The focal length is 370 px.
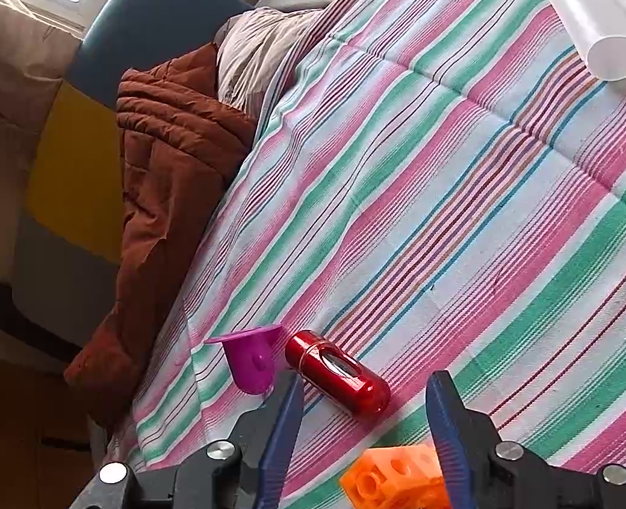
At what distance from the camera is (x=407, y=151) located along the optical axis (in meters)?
0.226

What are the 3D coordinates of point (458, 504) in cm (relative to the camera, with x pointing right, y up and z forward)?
(3.2, -5.8, 6.6)

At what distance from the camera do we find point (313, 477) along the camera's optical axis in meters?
0.197

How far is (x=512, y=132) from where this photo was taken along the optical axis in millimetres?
170

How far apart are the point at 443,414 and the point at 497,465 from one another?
0.091 ft

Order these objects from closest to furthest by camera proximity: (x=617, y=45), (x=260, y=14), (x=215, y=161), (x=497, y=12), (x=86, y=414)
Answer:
(x=617, y=45), (x=497, y=12), (x=215, y=161), (x=260, y=14), (x=86, y=414)

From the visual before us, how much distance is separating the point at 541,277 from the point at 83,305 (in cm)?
119.1

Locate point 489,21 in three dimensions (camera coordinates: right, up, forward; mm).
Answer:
(117, 170, 204)

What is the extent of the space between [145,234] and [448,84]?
373 millimetres

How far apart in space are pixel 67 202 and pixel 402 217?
0.959m

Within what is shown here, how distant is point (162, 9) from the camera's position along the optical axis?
68.2 centimetres

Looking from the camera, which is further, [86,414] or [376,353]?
[86,414]

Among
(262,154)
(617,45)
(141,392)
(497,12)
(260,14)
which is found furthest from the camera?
(260,14)

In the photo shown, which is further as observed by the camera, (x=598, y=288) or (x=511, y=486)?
(x=598, y=288)

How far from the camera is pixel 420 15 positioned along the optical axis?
0.860 ft

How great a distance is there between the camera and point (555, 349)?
0.122m

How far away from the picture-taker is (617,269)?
110mm

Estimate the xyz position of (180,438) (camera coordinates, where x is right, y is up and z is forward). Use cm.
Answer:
(-14.6, -18.8, 33.9)

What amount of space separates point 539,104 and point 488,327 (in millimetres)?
123

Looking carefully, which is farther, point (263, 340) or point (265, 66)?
point (265, 66)

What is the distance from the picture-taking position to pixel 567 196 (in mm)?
137

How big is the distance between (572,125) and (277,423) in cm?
18.3

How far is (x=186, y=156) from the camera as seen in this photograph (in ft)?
1.353
